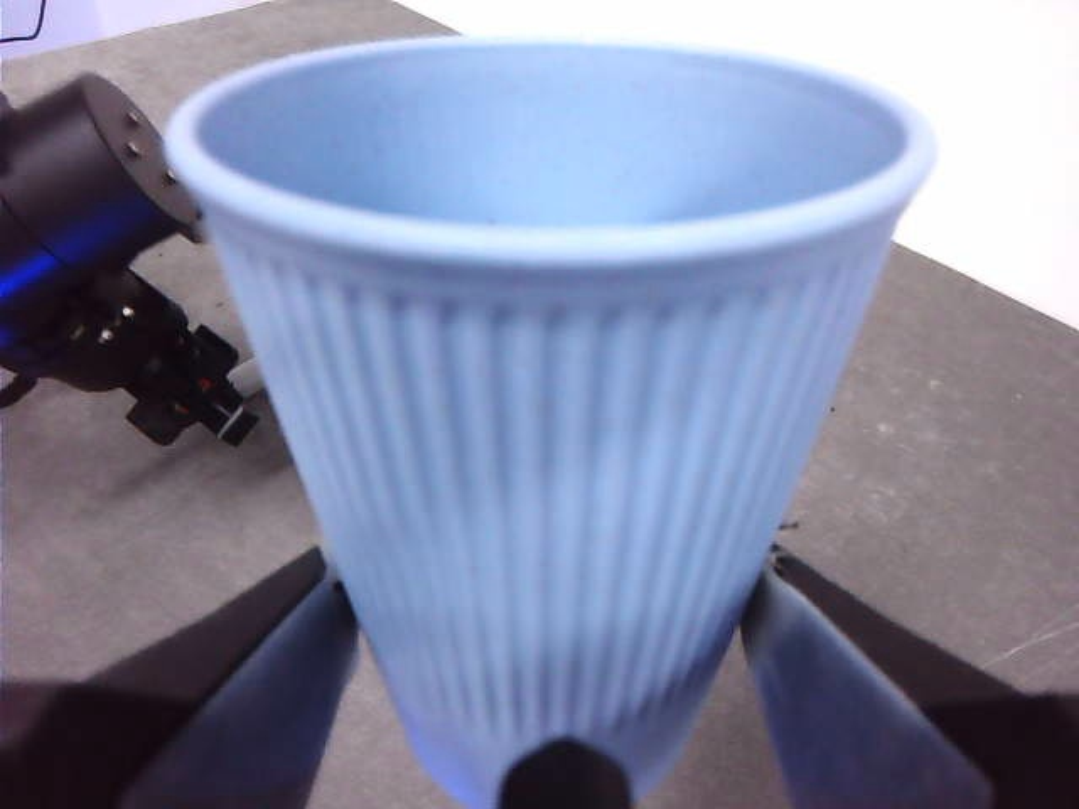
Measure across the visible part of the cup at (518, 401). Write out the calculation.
True size ≈ 6.3 cm
Endpoints: (305, 487), (885, 254)
Size in the image = √((885 - 305)² + (487 - 254)²) = 625 px
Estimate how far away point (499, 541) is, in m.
0.074
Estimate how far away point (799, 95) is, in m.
0.093
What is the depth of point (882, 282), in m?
0.695
